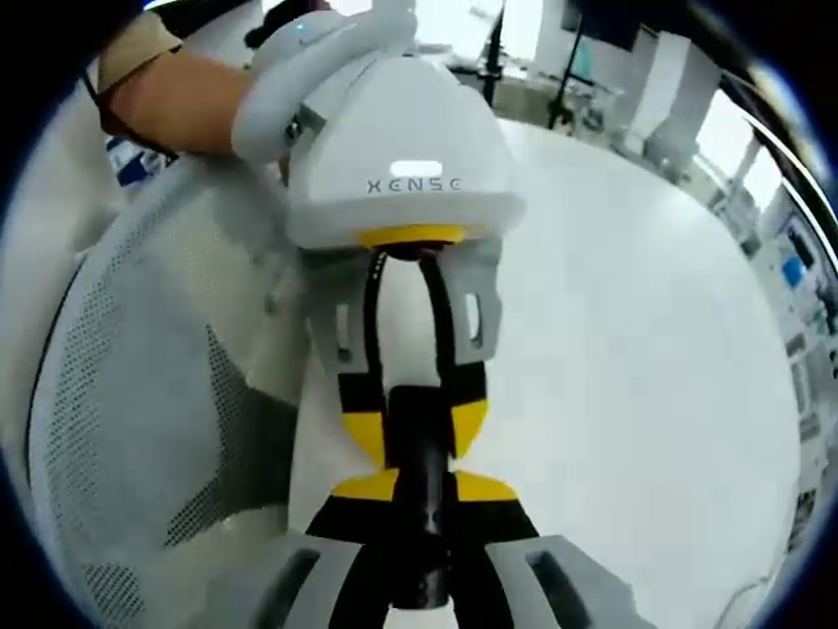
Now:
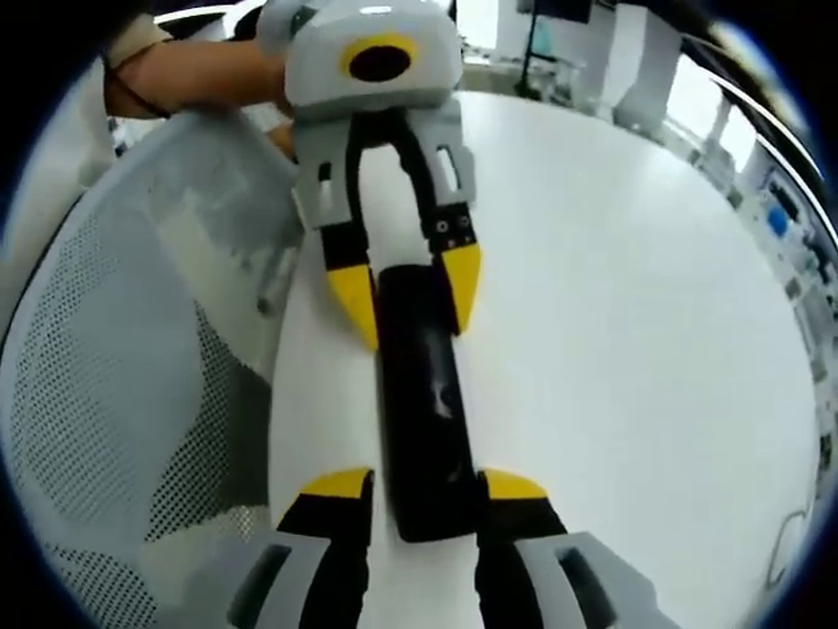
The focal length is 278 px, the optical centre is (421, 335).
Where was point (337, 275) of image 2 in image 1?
[352, 418]
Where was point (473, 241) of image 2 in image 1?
[482, 395]
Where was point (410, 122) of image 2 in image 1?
[440, 265]
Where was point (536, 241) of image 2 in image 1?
[548, 348]
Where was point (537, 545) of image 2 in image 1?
on the gripper
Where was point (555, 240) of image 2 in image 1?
[568, 346]
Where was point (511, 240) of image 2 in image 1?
[524, 347]
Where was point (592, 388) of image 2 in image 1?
[563, 503]
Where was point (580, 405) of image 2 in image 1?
[549, 517]
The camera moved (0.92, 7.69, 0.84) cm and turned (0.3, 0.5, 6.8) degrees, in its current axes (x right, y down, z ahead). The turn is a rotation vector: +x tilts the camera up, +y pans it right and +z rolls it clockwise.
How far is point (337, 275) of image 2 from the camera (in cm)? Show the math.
Same point in image 1: (352, 418)
Lens distortion: small
Corrected for the turn = (352, 418) rotated by (-0.3, -0.5, -6.8) degrees = (360, 428)
Disparity in y = 428 − 275 = 153 px
Pixels from centre = 428 − 335 = 93 px
Depth = (focal length × move down − pixels from centre × move ahead) / disparity = (278 × 7.69 − 93 × 0.84) / 153 = (2137.82 − 78.12) / 153 = 2059.7 / 153 = 13.5 cm
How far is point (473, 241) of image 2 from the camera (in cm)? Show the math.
Same point in image 1: (482, 395)
Lens distortion: small
Corrected for the turn = (482, 395) rotated by (-0.3, -0.5, -6.8) degrees = (486, 389)
Disparity in y = 389 − 241 = 148 px
Pixels from centre = 389 − 335 = 54 px
Depth = (focal length × move down − pixels from centre × move ahead) / disparity = (278 × 7.69 − 54 × 0.84) / 148 = (2137.82 − 45.36) / 148 = 2092.46 / 148 = 14.1 cm
